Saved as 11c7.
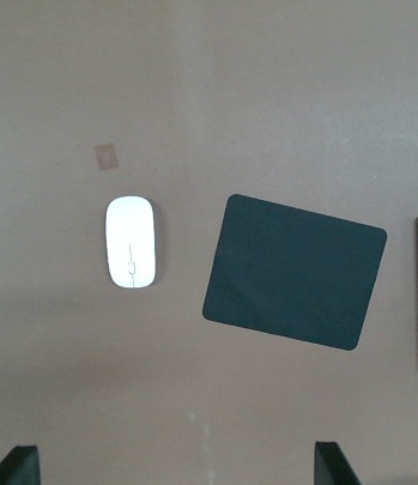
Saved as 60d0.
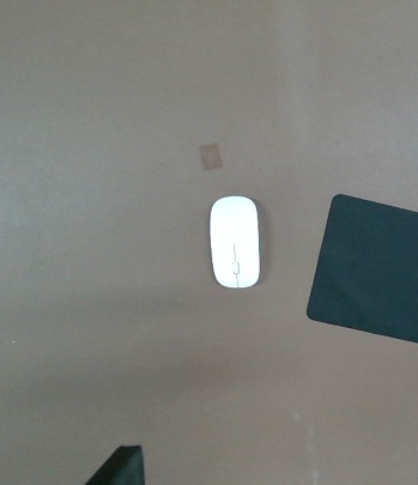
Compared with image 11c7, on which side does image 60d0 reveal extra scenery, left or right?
Left.

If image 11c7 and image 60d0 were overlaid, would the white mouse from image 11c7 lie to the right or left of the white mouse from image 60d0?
Left.

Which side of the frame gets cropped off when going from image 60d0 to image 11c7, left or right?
Left.

